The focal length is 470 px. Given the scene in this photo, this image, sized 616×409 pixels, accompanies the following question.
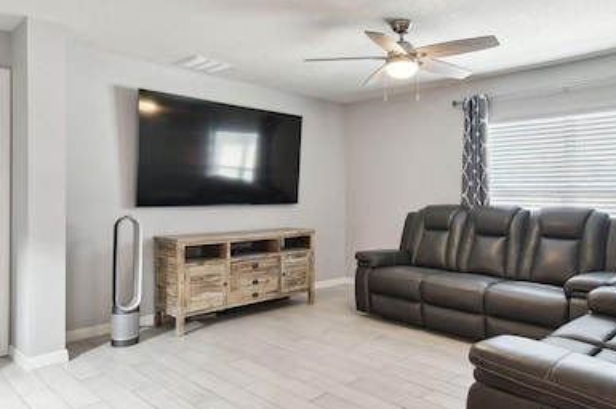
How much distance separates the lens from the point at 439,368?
10.6ft

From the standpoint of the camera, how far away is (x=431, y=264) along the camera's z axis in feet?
15.3

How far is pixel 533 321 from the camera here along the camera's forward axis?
133 inches

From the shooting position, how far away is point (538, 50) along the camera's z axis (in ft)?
12.6

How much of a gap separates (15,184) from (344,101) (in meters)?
3.88

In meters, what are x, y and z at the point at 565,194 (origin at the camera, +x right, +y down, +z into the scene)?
(2.49, -0.10, 4.26)

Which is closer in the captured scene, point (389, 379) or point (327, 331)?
point (389, 379)

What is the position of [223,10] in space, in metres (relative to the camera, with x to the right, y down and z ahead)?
(-0.55, -1.31, 3.20)

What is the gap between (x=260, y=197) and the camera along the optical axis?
5.42 meters

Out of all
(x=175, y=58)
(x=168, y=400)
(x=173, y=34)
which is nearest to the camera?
(x=168, y=400)

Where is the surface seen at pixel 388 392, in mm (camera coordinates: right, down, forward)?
(509, 1169, 2887)

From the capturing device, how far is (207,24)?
349 cm

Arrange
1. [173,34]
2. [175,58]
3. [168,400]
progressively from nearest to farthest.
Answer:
1. [168,400]
2. [173,34]
3. [175,58]

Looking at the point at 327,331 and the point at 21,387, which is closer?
the point at 21,387

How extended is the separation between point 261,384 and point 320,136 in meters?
3.74

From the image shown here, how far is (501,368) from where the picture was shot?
5.40 feet

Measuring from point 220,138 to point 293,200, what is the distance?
1290 millimetres

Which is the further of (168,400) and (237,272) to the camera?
(237,272)

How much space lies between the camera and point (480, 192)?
4731 mm

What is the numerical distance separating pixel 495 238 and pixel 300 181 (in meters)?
2.55

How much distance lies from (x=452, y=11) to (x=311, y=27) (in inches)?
40.2

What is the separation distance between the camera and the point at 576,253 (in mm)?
3735

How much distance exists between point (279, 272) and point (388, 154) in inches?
82.1
